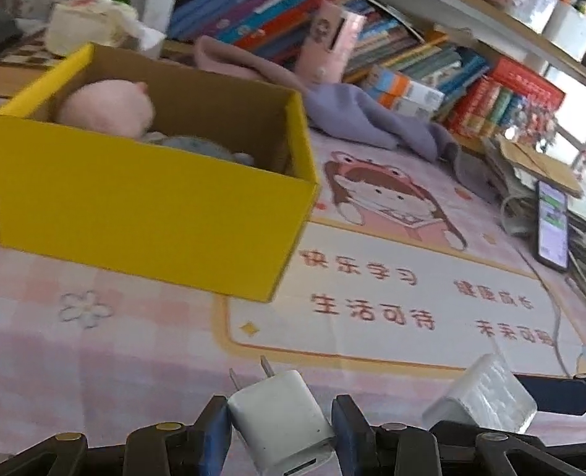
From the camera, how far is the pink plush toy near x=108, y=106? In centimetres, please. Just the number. 38.0
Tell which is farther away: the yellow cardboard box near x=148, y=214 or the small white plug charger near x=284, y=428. yellow cardboard box
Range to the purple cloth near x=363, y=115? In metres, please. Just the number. 0.744
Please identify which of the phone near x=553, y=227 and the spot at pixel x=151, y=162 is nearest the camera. spot at pixel x=151, y=162
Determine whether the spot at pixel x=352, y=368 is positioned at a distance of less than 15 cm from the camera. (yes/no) No.
